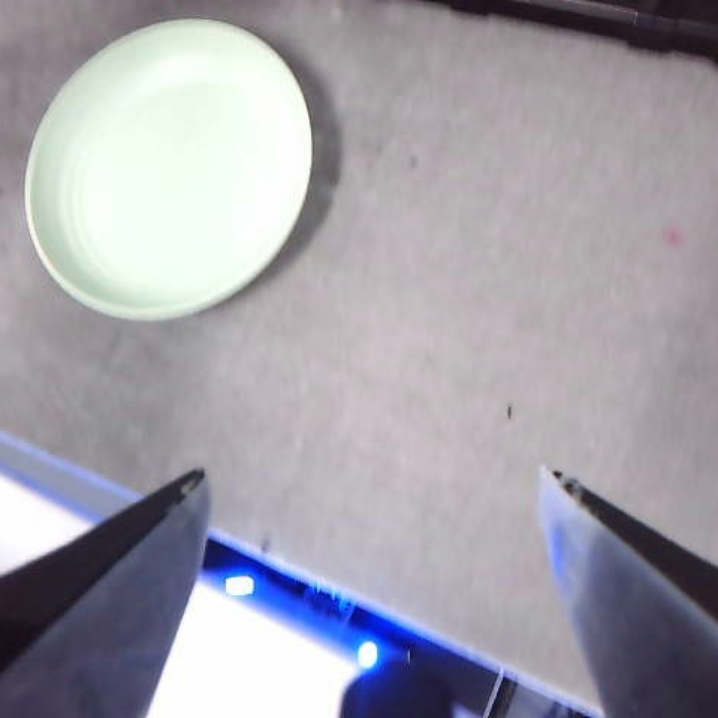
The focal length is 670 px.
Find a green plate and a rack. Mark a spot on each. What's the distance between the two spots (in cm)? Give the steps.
Green plate: at (168, 166), depth ≈ 45.8 cm
Rack: at (646, 23), depth ≈ 38.4 cm
Gap in the image plane ≈ 30.2 cm
Depth gap = 45.8 - 38.4 = 7.4 cm
Straight-line distance = √(gap in the image plane² + depth gap²) = √(30.2² + 7.4²) = 31.1 cm
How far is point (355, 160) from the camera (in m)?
0.430
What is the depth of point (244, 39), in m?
0.434
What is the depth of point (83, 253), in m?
0.454
